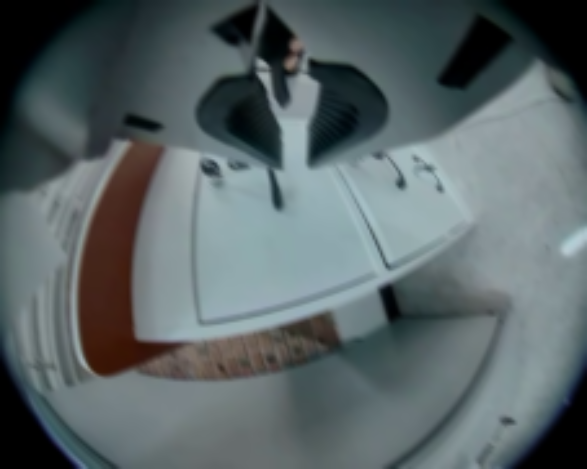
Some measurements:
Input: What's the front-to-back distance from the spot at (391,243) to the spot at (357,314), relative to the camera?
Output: 44.0 cm
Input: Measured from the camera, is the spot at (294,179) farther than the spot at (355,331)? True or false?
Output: false
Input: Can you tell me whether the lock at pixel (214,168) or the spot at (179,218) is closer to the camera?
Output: the spot at (179,218)
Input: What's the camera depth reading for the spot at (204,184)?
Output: 14.7 cm
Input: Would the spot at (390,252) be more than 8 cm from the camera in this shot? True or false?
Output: true
